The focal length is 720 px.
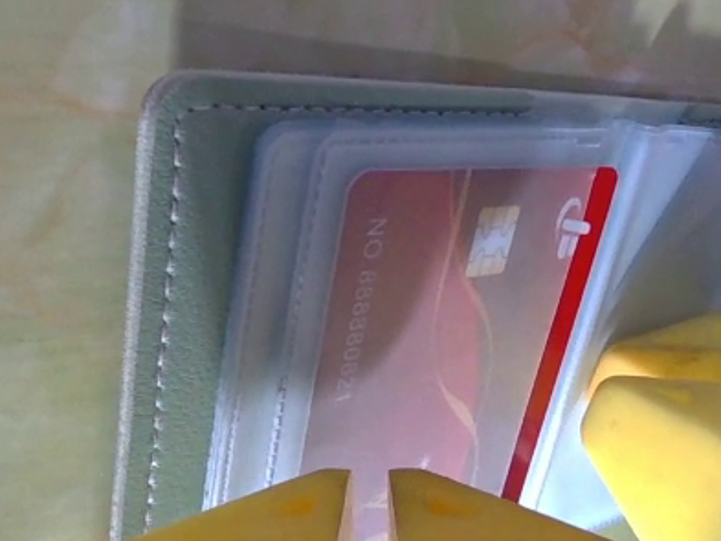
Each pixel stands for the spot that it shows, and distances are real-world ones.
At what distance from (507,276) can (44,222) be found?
0.215 feet

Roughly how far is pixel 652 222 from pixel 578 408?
0.039 metres

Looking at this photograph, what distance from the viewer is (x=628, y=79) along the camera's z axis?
122 millimetres

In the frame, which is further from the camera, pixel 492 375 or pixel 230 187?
pixel 492 375

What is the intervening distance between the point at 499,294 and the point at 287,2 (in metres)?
0.054

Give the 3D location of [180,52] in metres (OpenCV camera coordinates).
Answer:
(-0.019, -0.024, 0.076)

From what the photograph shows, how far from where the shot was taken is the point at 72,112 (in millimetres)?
73

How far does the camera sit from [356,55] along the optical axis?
89mm

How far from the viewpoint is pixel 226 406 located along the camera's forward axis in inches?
3.59

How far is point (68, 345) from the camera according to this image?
0.084 meters

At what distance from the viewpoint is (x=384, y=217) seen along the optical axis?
0.296ft

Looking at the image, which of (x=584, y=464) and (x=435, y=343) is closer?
(x=435, y=343)

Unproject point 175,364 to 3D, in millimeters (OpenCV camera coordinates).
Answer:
(-22, 11, 87)

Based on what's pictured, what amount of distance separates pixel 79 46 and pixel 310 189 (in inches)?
1.12

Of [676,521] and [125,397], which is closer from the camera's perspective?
[125,397]

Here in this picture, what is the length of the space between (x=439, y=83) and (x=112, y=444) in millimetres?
64

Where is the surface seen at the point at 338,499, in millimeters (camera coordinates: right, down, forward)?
(-2, 26, 82)

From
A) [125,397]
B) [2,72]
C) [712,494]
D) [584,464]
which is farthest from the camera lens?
[584,464]

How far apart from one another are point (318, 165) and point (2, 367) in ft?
0.136

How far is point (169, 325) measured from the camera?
0.277 feet

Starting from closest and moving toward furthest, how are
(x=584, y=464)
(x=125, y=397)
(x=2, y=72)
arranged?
1. (x=2, y=72)
2. (x=125, y=397)
3. (x=584, y=464)

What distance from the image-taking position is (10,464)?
0.281 ft

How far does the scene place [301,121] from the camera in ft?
0.262
